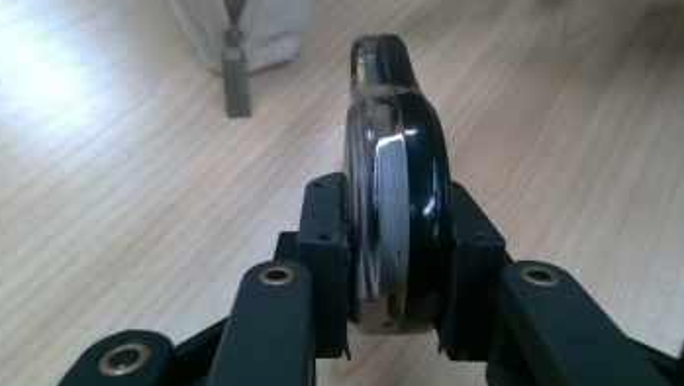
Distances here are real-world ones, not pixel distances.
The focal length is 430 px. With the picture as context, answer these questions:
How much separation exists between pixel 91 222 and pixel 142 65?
8.0 cm

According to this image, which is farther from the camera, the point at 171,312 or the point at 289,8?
the point at 289,8

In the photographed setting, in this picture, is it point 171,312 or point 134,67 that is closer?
point 171,312

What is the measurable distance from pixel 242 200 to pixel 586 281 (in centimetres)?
11.7

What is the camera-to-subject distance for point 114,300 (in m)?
0.13

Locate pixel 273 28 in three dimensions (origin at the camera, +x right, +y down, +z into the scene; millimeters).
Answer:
(-27, -65, 170)

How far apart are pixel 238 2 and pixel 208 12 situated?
1.1 centimetres

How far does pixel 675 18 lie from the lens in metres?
0.21

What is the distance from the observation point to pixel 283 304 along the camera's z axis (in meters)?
0.06

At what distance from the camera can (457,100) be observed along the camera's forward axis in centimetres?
17.9

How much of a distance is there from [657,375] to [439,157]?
4.2 centimetres

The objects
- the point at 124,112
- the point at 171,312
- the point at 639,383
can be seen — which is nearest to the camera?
the point at 639,383

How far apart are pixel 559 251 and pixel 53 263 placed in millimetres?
165

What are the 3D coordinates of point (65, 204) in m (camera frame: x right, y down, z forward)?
(-0.097, 0.004, 0.147)

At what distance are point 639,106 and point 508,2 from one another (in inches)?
3.25

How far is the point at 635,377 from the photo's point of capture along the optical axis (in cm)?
5.0

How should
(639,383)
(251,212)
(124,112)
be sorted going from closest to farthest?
(639,383) < (251,212) < (124,112)

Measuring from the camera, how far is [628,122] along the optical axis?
0.17 meters

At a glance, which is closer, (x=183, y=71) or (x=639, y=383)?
(x=639, y=383)

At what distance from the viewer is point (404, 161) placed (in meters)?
0.07

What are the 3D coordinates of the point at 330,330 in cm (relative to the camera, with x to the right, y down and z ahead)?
(-0.2, 2.5, 7.6)

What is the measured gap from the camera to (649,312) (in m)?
0.13

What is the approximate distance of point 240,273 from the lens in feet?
0.44
